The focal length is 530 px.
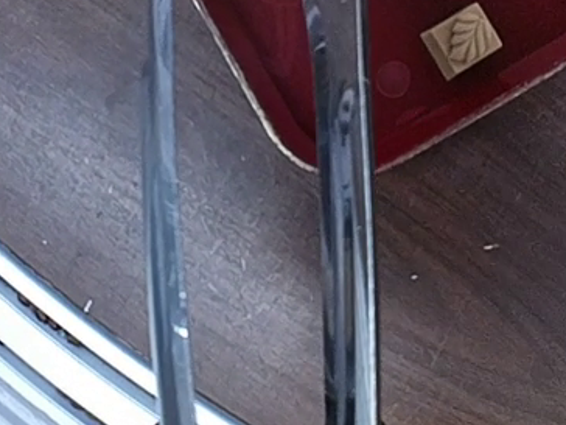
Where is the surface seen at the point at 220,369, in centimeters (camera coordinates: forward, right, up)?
(21.3, -2.6, -6.6)

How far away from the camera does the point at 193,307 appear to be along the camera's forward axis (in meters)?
0.210

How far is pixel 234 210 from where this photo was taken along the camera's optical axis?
0.202 meters

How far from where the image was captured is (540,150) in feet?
0.619

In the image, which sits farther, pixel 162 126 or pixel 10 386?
pixel 10 386

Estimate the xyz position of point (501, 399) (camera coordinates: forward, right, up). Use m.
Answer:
(0.205, 0.094, -0.081)

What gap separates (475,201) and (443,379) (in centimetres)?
7.4

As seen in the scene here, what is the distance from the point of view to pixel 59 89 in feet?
0.659

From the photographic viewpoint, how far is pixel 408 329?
0.204 m

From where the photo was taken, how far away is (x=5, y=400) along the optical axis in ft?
0.729

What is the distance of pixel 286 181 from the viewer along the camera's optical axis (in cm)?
19.9

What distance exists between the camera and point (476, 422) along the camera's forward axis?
0.208 meters

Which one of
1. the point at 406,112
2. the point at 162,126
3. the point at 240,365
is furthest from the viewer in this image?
the point at 240,365

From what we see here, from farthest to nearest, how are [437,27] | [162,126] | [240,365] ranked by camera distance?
[240,365], [437,27], [162,126]

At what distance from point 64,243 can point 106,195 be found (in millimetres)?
30

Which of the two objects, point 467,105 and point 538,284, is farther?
point 538,284

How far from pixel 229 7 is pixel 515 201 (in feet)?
0.436

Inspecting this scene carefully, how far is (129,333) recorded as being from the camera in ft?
0.703

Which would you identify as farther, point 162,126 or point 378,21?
point 378,21

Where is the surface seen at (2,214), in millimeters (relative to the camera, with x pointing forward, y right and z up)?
(212, -124, -3)

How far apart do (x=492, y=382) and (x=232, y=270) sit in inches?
4.67

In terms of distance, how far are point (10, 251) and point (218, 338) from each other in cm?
10.1

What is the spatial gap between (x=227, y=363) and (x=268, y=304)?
32 millimetres
